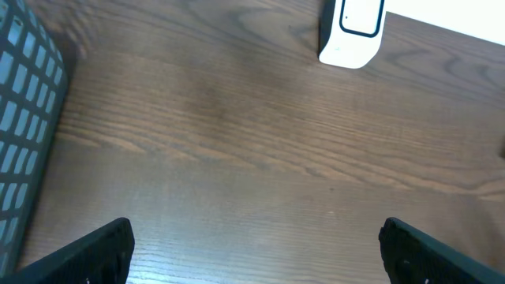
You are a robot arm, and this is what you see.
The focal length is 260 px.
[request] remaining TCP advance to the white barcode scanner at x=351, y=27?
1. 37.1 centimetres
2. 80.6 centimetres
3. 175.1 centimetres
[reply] 1
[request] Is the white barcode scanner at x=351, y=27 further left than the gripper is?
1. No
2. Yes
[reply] 1
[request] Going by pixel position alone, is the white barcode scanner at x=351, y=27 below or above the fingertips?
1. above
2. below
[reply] 1
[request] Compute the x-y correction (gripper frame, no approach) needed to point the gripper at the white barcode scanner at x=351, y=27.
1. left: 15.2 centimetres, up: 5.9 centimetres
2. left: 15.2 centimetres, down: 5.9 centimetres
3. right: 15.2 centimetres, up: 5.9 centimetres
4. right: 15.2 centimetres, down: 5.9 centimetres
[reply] 3
